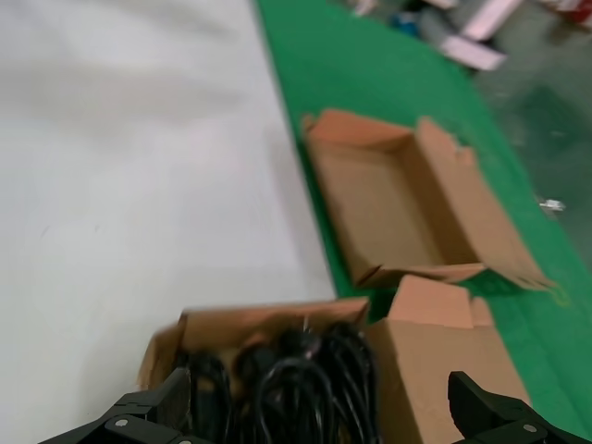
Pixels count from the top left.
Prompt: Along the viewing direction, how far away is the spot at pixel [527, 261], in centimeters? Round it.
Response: about 61 centimeters

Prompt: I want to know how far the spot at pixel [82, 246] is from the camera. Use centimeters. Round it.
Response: about 32 centimeters

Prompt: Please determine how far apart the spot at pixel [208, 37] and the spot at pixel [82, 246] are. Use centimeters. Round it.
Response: about 41 centimeters

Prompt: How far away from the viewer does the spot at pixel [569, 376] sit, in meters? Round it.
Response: about 0.50 meters

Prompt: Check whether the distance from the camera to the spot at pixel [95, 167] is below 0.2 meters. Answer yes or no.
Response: no

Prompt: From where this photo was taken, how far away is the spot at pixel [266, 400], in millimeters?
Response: about 263 millimeters

